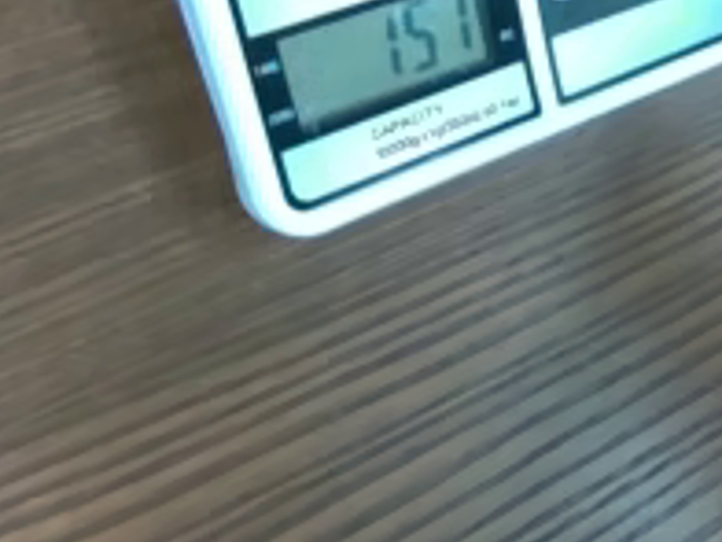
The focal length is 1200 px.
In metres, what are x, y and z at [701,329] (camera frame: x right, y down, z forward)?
(0.097, 0.017, 0.331)

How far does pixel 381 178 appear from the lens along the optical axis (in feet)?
0.873

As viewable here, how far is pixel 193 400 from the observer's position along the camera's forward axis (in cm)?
26.9

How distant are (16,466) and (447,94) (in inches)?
4.65

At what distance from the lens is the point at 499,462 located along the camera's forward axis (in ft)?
1.004

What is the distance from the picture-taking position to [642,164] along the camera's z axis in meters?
0.316

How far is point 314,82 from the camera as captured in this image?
253 mm

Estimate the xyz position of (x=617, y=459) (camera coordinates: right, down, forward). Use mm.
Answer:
(70, 52, 323)

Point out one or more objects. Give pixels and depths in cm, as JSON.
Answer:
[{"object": "display", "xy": [388, 42], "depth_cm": 25.9}]

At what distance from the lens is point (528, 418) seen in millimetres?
309

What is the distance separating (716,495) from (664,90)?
0.120m

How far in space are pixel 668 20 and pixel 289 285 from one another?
0.381ft

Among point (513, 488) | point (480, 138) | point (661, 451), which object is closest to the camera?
point (480, 138)

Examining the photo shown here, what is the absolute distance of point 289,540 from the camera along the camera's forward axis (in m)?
0.283

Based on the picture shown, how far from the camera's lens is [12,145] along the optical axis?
0.812 ft

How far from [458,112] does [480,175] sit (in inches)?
1.05

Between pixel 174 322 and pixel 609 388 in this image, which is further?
pixel 609 388

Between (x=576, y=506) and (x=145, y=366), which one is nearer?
(x=145, y=366)
